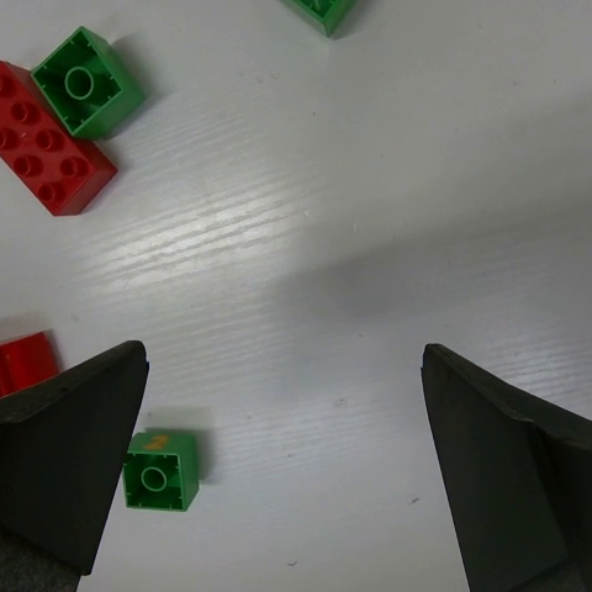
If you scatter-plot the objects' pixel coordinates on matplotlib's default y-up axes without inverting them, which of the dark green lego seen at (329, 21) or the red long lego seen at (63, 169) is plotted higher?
The red long lego.
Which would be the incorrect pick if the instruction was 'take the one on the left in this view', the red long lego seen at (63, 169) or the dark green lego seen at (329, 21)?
The dark green lego.
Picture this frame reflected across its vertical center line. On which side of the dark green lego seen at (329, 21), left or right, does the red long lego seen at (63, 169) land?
Right.
